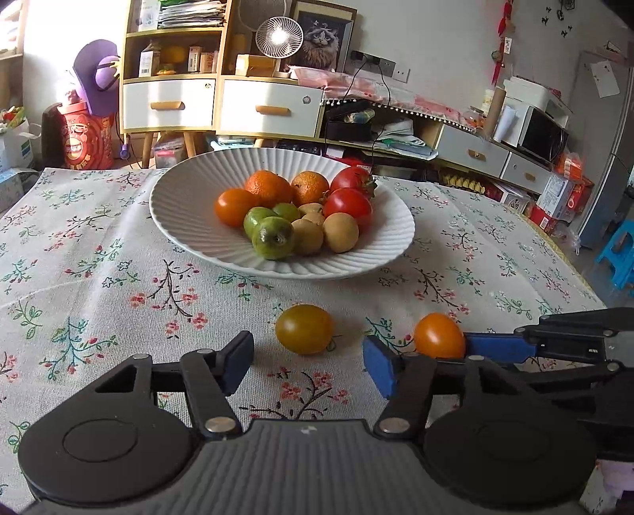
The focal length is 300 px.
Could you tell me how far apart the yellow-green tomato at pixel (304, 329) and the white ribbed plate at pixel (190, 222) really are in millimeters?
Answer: 110 millimeters
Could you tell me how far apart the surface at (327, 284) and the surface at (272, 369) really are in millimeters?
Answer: 78 millimeters
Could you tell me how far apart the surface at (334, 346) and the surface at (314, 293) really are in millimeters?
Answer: 43 millimeters
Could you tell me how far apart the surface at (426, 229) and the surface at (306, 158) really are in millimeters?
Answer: 153 millimeters
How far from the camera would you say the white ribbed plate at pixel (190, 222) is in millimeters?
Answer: 193 millimeters
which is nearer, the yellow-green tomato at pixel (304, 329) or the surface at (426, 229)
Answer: the yellow-green tomato at pixel (304, 329)
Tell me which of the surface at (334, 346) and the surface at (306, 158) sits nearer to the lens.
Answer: the surface at (334, 346)
